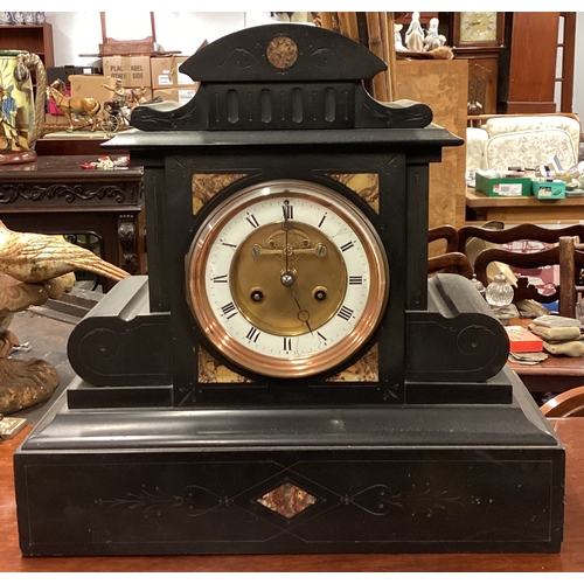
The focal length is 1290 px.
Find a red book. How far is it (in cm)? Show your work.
Pixel: (523, 340)
Edges: (505, 328), (542, 348)
Size in the image = √((542 - 505)² + (348 - 328)²) = 42 px
True size ≈ 8.6 cm
Depth = focal length · true size / size in the image = 1290 · 8.6 / 42 = 264.1 cm
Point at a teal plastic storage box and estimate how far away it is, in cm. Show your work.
Pixel: (502, 185)
Edges: (474, 180), (530, 188)
Size in the image = √((530 - 474)² + (188 - 180)²) = 57 px
True size ≈ 17.3 cm
Depth = focal length · true size / size in the image = 1290 · 17.3 / 57 = 391.5 cm
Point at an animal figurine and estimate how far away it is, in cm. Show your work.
Pixel: (74, 105)
Edges: (47, 88), (97, 122)
Size in the image = √((97 - 47)² + (122 - 88)²) = 60 px
True size ≈ 17.4 cm
Depth = focal length · true size / size in the image = 1290 · 17.4 / 60 = 374.1 cm
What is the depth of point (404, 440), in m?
1.898
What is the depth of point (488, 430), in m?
1.903
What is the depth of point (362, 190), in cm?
191.5
